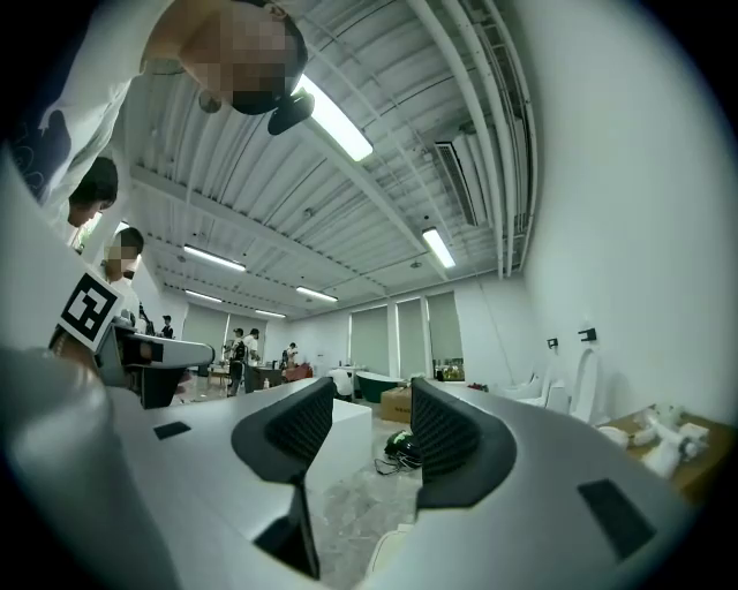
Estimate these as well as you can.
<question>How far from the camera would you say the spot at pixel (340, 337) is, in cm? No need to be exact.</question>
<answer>554</answer>
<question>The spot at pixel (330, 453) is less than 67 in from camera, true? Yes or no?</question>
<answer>Yes.</answer>
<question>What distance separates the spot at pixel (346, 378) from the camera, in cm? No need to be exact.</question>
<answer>376</answer>
